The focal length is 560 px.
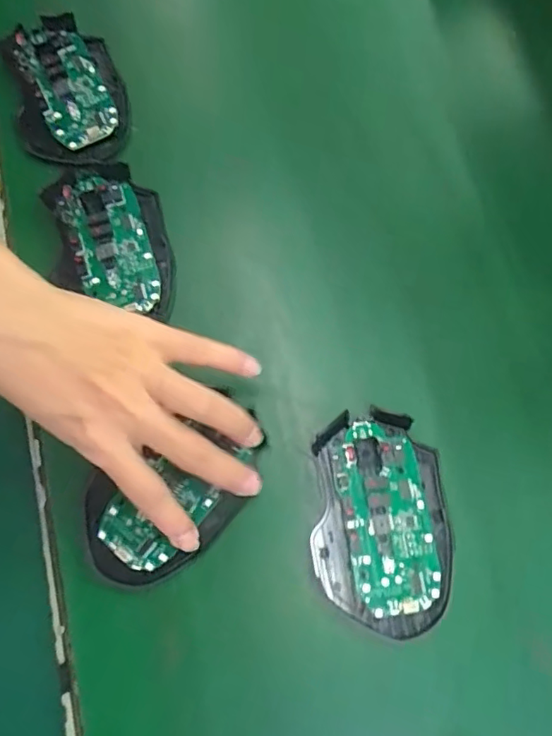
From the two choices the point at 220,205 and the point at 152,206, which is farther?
the point at 220,205

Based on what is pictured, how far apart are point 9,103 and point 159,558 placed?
34.0 cm

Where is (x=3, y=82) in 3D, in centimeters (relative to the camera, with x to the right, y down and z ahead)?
(-20.1, -21.1, 40.9)

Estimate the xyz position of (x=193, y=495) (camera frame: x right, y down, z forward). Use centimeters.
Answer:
(-4.6, 7.0, 30.8)

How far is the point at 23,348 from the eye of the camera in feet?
0.82

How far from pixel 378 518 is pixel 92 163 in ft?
0.95

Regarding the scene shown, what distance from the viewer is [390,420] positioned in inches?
12.41

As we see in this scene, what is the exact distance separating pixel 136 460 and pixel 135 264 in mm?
138

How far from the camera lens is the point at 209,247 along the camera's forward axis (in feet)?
4.50

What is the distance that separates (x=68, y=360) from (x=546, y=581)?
0.29m

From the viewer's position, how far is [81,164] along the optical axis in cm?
37.4

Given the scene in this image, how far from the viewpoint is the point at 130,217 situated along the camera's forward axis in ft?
1.18

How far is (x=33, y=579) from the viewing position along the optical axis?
1.039 ft

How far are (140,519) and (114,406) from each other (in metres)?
0.08

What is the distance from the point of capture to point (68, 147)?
0.38 meters

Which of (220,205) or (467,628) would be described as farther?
(220,205)

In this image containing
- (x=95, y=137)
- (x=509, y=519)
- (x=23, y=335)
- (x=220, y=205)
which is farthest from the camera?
(x=220, y=205)

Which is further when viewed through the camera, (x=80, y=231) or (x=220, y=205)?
(x=220, y=205)

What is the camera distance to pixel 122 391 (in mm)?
260

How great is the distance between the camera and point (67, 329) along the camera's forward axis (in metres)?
0.26

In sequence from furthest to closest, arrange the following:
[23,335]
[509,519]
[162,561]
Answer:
[509,519]
[162,561]
[23,335]

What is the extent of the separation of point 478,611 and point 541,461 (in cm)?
9.9

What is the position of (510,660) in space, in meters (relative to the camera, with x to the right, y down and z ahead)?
(0.128, 0.161, 0.309)
